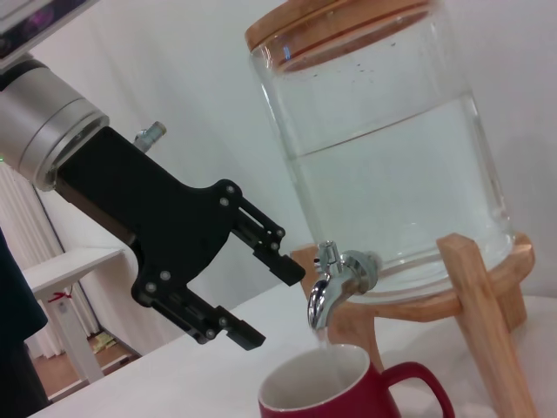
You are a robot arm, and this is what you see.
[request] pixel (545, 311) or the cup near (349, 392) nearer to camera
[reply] The cup near (349, 392)
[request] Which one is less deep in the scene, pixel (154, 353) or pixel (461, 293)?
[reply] Pixel (461, 293)
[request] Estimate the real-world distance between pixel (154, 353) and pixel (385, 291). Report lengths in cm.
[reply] 51.3 centimeters
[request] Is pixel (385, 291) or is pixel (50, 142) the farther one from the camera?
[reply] Pixel (385, 291)
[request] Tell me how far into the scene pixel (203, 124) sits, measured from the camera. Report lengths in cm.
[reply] 103.7 centimeters
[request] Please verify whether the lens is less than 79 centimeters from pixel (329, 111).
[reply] Yep
